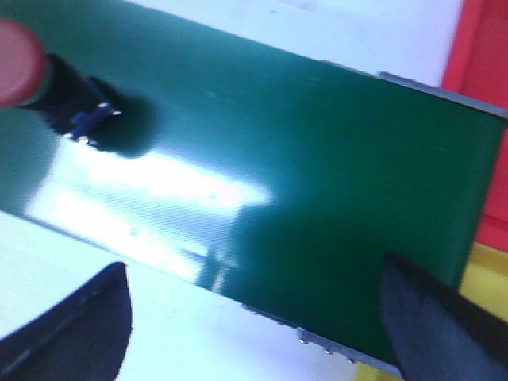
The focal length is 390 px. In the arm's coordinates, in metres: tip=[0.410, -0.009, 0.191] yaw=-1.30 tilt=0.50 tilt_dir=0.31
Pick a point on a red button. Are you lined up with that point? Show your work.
Red button: at (21, 49)
Going straight down, the gripper lands at: (264, 264)
Offset right in the image: about -0.097 m
Offset up in the image: about 0.094 m
Image right, in the arm's axes = (cos(yaw), sin(yaw)) = (cos(-1.30), sin(-1.30)) = (0.267, -0.964)
Image up, in the arm's axes = (-sin(yaw), cos(yaw)) = (0.964, 0.267)
Move = offset right * image right + offset up * image up = -0.097 * (0.267, -0.964) + 0.094 * (0.964, 0.267) = (0.065, 0.119) m
New position = tip + move = (0.410, -0.009) + (0.065, 0.119) = (0.475, 0.110) m
Distance to move = sqrt(0.065^2 + 0.119^2) = 0.136 m
Lined up (within 0.02 m)? 0.136 >= 0.02, so no
